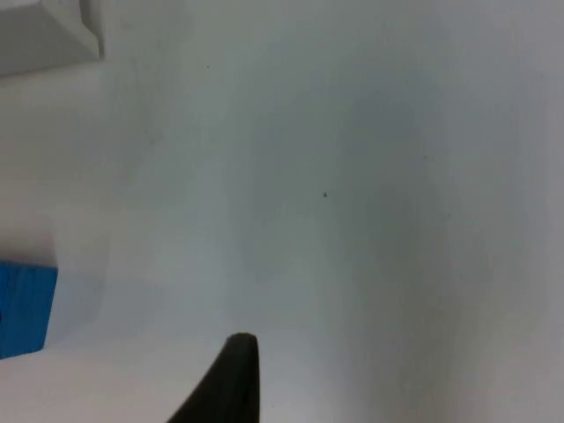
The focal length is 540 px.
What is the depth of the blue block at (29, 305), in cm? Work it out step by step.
True size: about 5.1 cm
Endpoints: (29, 265), (29, 352)
Size in the image = 352 - 265 = 87 px
Depth = focal length * true size / size in the image = 540 * 5.1 / 87 = 31.7 cm
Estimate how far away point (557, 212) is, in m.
0.324
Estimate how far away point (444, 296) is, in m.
0.319
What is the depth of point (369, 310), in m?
0.320
